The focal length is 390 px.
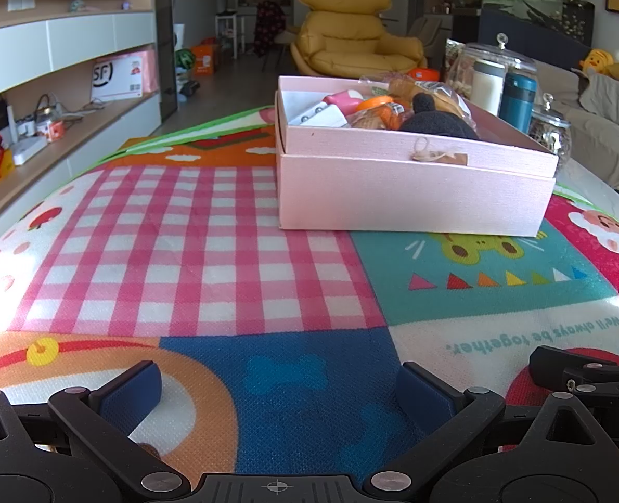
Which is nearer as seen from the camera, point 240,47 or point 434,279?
point 434,279

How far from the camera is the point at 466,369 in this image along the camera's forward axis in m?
0.161

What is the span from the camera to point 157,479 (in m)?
0.056

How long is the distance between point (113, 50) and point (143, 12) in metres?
0.455

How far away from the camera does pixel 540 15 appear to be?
6.287 ft

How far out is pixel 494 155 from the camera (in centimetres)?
22.8

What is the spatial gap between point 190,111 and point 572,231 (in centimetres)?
263.5

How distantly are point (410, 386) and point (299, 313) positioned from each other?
0.237ft

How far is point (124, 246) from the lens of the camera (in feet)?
0.701

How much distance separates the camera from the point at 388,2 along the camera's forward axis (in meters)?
2.238

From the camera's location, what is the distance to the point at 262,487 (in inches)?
2.22

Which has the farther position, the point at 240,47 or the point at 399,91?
the point at 240,47

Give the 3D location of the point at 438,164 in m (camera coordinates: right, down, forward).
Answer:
(0.080, -0.054, 0.228)

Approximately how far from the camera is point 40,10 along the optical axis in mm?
1033

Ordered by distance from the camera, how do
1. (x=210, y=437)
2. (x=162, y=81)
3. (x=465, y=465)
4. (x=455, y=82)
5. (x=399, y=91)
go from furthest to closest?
(x=162, y=81) > (x=455, y=82) > (x=399, y=91) > (x=210, y=437) > (x=465, y=465)

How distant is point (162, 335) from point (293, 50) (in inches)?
82.35

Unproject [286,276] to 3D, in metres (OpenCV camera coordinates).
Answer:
(-0.012, 0.013, 0.207)

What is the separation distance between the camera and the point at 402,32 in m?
4.590

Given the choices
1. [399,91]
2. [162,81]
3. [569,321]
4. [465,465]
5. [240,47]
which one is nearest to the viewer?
[465,465]

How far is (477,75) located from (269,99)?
2.326m

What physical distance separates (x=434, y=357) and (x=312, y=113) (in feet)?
0.653

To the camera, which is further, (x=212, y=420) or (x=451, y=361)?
(x=451, y=361)

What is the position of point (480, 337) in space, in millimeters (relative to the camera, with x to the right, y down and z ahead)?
(87, 42, 179)
